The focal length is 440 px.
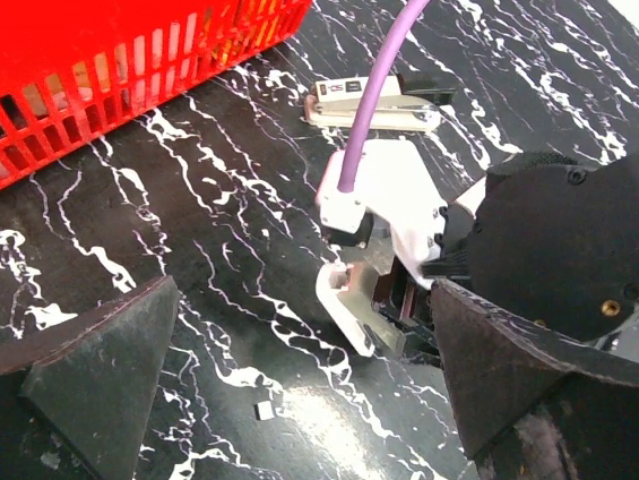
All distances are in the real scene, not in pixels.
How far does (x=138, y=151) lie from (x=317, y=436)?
28.0 cm

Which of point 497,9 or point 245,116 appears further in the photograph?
point 497,9

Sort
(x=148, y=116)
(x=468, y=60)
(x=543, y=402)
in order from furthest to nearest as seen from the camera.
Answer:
1. (x=468, y=60)
2. (x=148, y=116)
3. (x=543, y=402)

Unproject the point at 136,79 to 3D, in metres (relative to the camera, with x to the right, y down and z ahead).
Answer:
(-0.139, -0.121, 0.326)

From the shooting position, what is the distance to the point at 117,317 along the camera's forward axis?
0.343ft

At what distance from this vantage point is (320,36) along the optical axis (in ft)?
1.604

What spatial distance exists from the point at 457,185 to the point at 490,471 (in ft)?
1.307

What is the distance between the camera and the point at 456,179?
0.473 m

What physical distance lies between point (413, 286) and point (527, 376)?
15.6cm

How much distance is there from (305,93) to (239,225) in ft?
0.549

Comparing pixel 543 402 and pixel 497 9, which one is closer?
pixel 543 402

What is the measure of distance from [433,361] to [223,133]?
270mm

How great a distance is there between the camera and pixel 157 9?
0.921 ft

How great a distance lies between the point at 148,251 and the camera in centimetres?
35.1

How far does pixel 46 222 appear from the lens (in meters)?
0.336

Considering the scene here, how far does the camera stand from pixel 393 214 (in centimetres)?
21.3

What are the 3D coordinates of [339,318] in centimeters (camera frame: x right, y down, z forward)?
(1.5, 5.7, 32.5)

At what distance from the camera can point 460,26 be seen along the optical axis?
22.33 inches

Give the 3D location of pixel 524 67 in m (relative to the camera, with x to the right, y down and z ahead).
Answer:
(0.266, -0.225, 0.574)

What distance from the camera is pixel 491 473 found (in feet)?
0.339

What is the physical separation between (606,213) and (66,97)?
1.047ft

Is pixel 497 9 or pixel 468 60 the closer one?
pixel 468 60

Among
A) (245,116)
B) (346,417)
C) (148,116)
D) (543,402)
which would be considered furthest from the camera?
(245,116)
